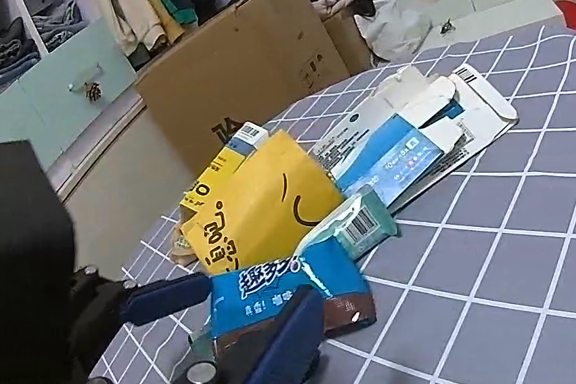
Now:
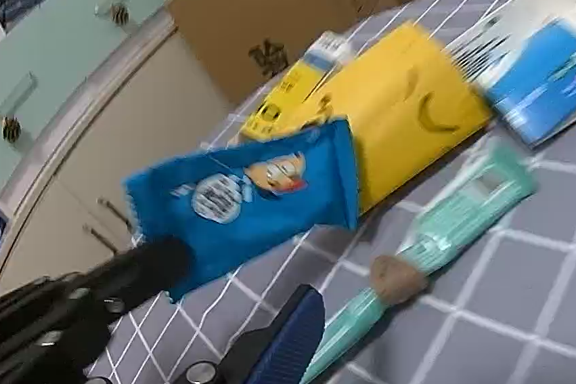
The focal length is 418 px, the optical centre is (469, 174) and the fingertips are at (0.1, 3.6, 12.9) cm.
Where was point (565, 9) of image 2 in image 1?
[414, 95]
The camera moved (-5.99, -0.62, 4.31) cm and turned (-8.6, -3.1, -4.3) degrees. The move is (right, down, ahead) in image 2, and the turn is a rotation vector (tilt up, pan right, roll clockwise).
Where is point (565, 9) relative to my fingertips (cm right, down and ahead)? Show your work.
Match in image 1: (414, 95)
Lens distortion: large, but it has little effect on this depth
Corrected for the turn = (414, 95) rotated by (8.6, 3.1, 4.3) degrees = (444, 25)
Shift in x = 444 - 565 = -121 px
Pixels from centre = 444 - 469 = -25 px
Depth = (focal length * move right - pixels from centre * move ahead) / shift = (418 * (-5.99) - (-25) * 4.31) / (-121) = (-2503.82 - (-107.75)) / (-121) = -2396.07 / (-121) = 19.8 cm
Right of the camera ~ 4.9 cm
Down from the camera ~ -8.4 cm
Offset = (right, down, depth) - fingertips = (4.9, -8.4, 19.8) - (0.1, 3.6, 12.9) = (4.8, -12.0, 6.9) cm
If I closed now, would that point be between the fingertips? no
